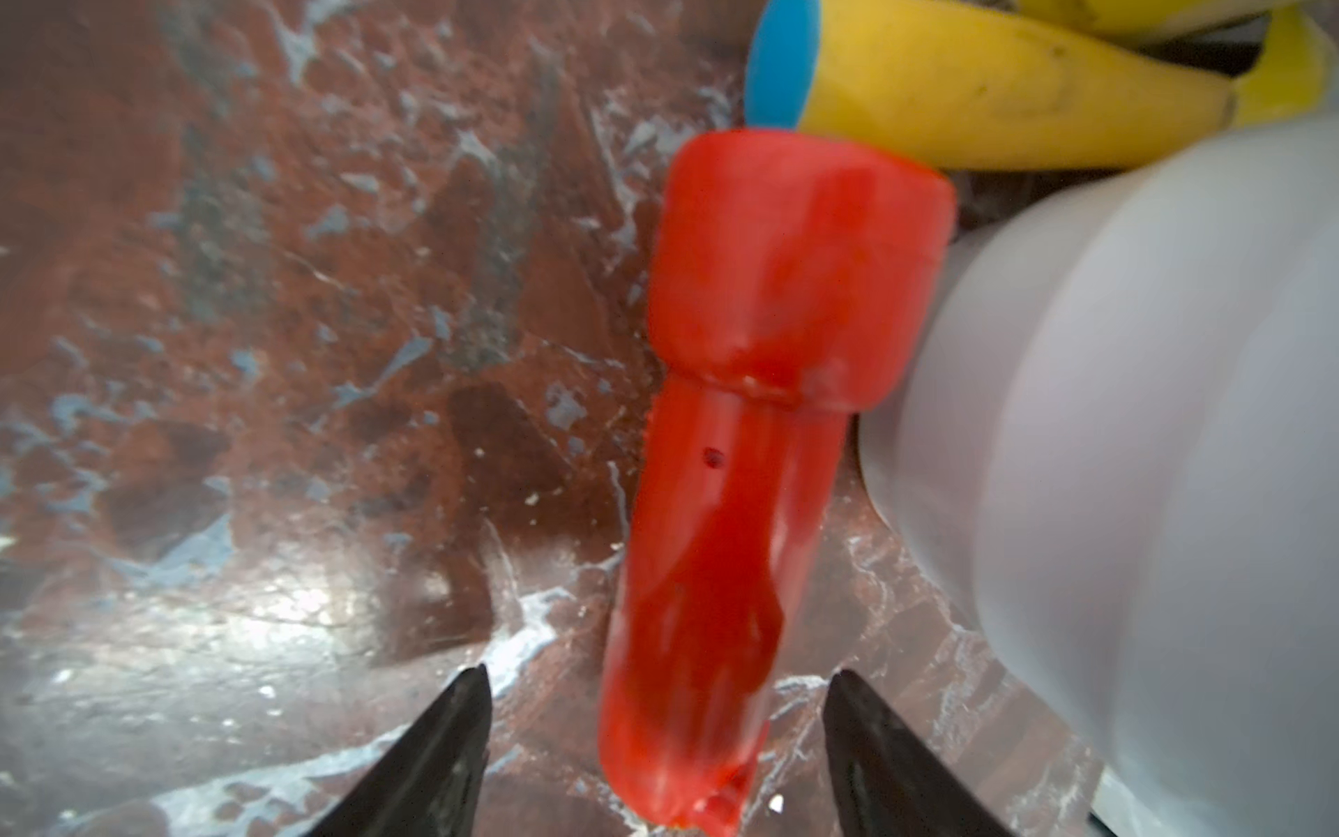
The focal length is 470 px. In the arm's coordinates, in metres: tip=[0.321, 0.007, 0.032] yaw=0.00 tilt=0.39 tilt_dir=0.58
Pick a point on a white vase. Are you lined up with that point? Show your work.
White vase: pixel (1124, 434)
Spot straight below the gripper: (656, 690)
Gap right in the image ≈ 0.052 m
Gap up in the image ≈ 0.056 m
Image right, in the arm's axes = (cos(yaw), sin(yaw)) = (cos(0.00), sin(0.00)) = (1.000, 0.000)
Image up, in the arm's axes = (-sin(yaw), cos(yaw)) = (0.000, 1.000)
Move = gap right · image right + gap up · image up = 0.052 · (1.000, 0.000) + 0.056 · (0.000, 1.000) = (0.052, 0.056) m
New position = tip + move = (0.321, 0.007) + (0.052, 0.056) = (0.373, 0.063) m
Distance to move = √(0.052² + 0.056²) = 0.076 m
Lined up (within 0.02 m)? 0.076 ≥ 0.02, so no
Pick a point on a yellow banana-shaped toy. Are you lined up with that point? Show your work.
Yellow banana-shaped toy: pixel (980, 80)
Spot straight below the gripper: (656, 690)
Gap right in the image ≈ 0.057 m
Gap up in the image ≈ 0.106 m
Image right, in the arm's axes = (cos(yaw), sin(yaw)) = (cos(0.00), sin(0.00)) = (1.000, 0.000)
Image up, in the arm's axes = (-sin(yaw), cos(yaw)) = (0.000, 1.000)
Move = gap right · image right + gap up · image up = 0.057 · (1.000, 0.000) + 0.106 · (0.000, 1.000) = (0.057, 0.106) m
New position = tip + move = (0.321, 0.007) + (0.057, 0.106) = (0.378, 0.113) m
Distance to move = √(0.057² + 0.106²) = 0.120 m
Lined up (within 0.02 m)? 0.120 ≥ 0.02, so no
